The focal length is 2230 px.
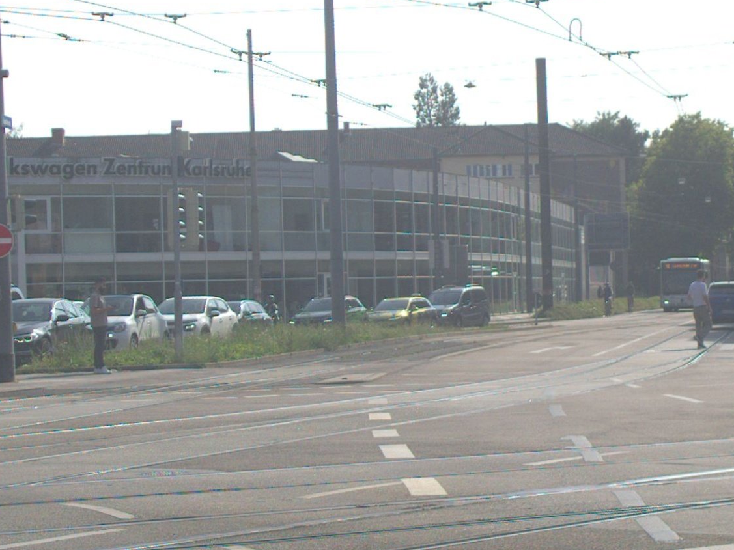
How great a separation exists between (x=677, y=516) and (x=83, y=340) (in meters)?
29.5

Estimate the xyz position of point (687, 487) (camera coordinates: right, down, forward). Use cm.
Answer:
(232, 153, 1624)

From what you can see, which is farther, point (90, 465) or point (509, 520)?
point (90, 465)

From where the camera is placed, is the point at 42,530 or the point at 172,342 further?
the point at 172,342

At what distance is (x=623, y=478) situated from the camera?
16.7m

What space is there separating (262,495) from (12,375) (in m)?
22.8

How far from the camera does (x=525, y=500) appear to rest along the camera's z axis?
50.7ft

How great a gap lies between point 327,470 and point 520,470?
1.64 metres

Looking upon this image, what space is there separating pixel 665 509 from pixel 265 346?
33.9m

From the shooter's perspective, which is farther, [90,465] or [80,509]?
[90,465]

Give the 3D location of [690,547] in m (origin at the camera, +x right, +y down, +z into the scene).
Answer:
(1.79, 1.50, 12.42)

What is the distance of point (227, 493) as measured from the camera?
16.5 m

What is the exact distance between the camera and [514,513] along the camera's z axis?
14.3 metres

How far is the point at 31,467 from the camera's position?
64.6 feet

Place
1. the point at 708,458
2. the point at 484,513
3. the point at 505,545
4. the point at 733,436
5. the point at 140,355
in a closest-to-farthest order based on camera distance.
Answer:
the point at 505,545 → the point at 484,513 → the point at 708,458 → the point at 733,436 → the point at 140,355

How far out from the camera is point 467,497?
51.0 feet

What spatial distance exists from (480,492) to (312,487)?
1389 mm

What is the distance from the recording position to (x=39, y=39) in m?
38.4

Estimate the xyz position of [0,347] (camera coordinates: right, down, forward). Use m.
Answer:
(-7.23, 1.43, 43.89)

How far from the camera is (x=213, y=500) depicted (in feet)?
52.1

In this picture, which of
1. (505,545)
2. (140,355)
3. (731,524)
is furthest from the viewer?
(140,355)

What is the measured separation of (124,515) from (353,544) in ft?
7.70

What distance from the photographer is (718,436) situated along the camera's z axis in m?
21.3
